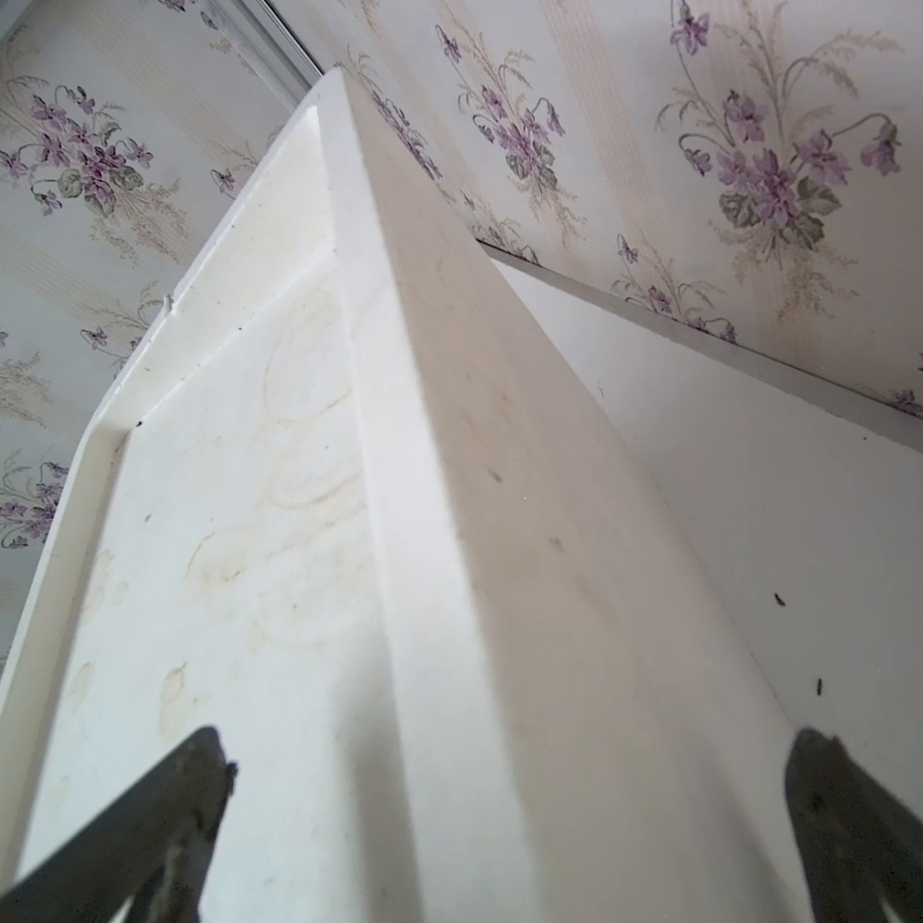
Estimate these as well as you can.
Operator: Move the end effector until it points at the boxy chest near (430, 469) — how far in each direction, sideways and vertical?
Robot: Left: 1.1 cm and up: 4.8 cm
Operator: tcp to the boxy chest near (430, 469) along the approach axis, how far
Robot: 1.0 cm
